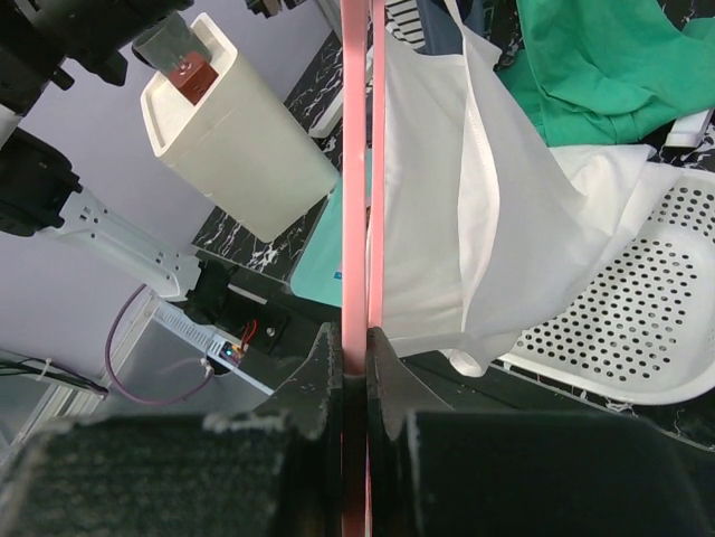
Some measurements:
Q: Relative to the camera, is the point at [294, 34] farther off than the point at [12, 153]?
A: yes
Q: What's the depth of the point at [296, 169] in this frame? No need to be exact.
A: It's 29 in away.
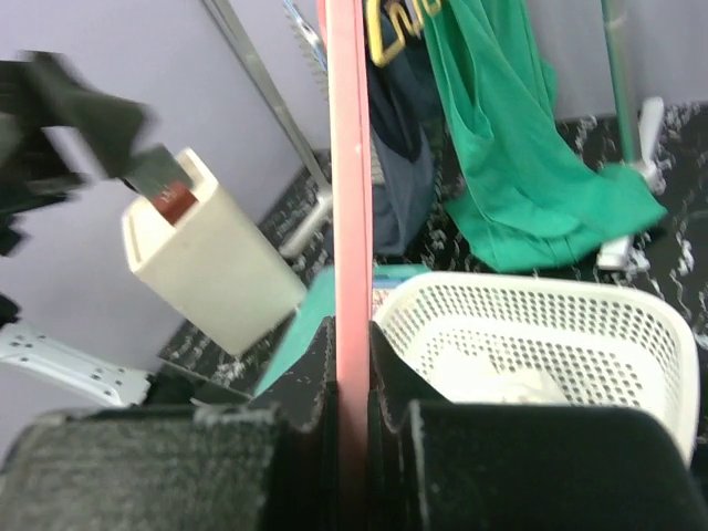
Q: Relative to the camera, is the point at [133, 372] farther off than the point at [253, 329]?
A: no
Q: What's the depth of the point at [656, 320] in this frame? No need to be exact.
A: It's 18 in away.
